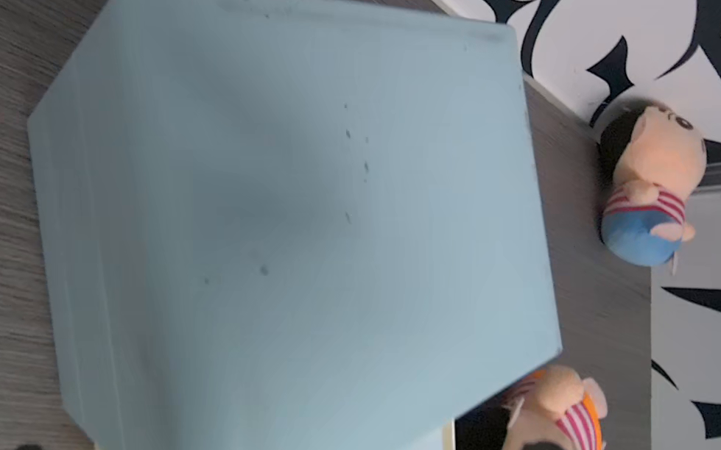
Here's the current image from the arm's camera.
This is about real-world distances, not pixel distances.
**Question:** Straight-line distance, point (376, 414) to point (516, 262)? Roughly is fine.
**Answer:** ~0.09 m

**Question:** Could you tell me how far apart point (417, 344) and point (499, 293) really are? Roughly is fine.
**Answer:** ~0.05 m

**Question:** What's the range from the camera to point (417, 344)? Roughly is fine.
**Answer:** ~0.16 m

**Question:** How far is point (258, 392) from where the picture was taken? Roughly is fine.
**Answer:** ~0.12 m

